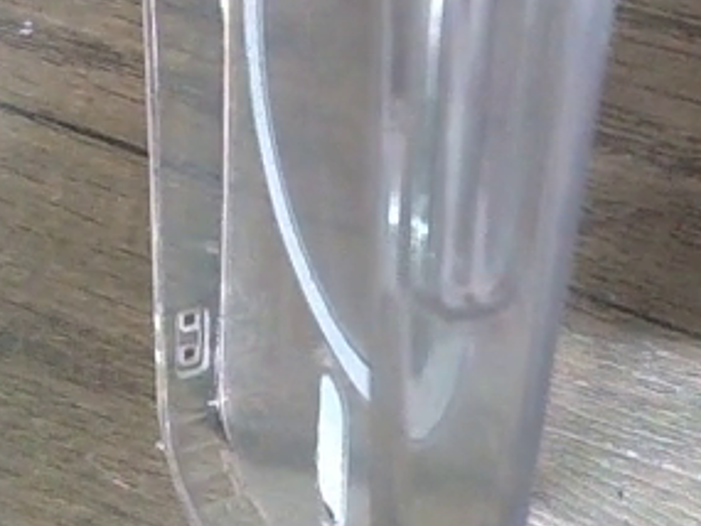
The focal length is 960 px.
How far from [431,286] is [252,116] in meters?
0.034

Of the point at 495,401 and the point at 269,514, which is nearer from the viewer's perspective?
the point at 495,401

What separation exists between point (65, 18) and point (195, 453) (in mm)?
68

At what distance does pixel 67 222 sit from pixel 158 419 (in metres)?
0.034

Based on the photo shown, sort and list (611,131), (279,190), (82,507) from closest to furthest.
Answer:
(611,131) < (279,190) < (82,507)

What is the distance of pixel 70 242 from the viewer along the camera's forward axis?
149mm

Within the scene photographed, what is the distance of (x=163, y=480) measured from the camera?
0.158 meters

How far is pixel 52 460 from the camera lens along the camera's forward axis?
16.6 centimetres

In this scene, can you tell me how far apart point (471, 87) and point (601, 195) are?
0.021 m

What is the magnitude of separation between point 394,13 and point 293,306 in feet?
0.149

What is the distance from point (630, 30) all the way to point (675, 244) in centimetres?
2.6

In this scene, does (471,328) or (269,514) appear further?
(269,514)

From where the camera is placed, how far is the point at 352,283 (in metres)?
0.134

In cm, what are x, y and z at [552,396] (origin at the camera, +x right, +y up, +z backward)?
(2.7, -1.8, -12.6)

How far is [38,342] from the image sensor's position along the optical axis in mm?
158

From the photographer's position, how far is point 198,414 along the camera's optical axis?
0.497ft

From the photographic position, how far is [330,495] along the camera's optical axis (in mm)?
145

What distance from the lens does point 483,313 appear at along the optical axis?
127mm

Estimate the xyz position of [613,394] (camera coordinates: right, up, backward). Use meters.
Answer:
(0.034, -0.017, -0.123)

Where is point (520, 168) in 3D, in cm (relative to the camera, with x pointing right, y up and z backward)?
(2.1, 1.2, -12.0)

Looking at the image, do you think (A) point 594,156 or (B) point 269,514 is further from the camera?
(B) point 269,514

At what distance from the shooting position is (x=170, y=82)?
0.140 metres

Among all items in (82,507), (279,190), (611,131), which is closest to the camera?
(611,131)
